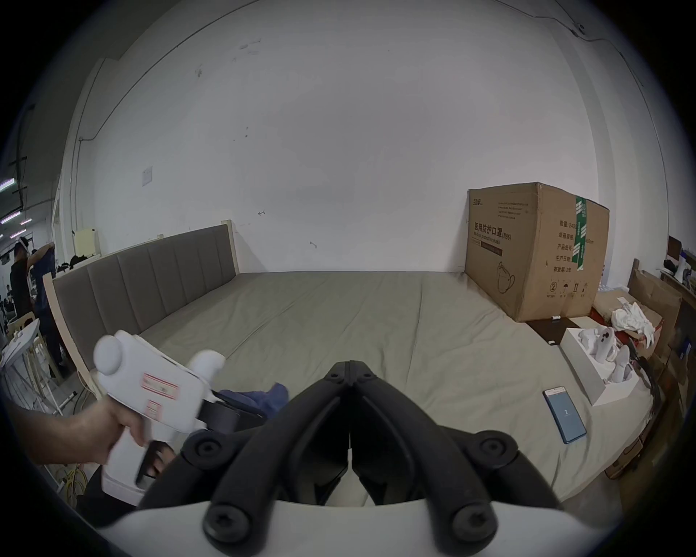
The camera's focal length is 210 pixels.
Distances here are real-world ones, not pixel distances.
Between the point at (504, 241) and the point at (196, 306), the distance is 142.5 centimetres.
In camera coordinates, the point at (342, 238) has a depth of 119.2 centimetres.
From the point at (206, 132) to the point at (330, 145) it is 101.8 centimetres.
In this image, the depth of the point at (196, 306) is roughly 82.4 centimetres.
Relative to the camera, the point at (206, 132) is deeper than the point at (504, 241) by 35.0 centimetres.
